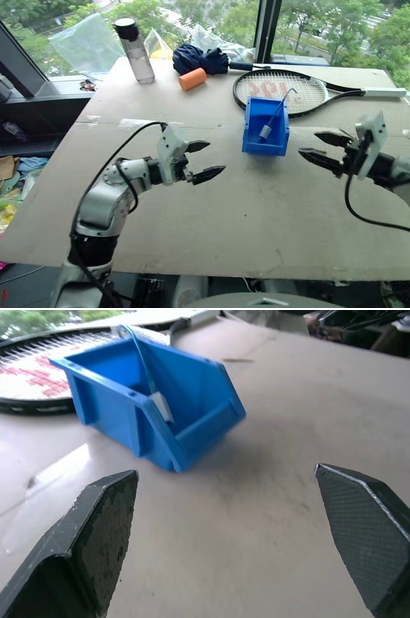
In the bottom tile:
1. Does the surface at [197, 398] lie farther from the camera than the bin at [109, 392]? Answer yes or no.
yes
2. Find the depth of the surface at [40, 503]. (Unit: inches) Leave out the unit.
8.5
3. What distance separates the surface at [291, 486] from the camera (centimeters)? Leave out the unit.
24.9
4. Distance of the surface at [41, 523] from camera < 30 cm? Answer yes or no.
yes
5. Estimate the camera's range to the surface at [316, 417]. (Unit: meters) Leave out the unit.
0.349
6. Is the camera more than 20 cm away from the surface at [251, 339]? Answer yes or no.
yes
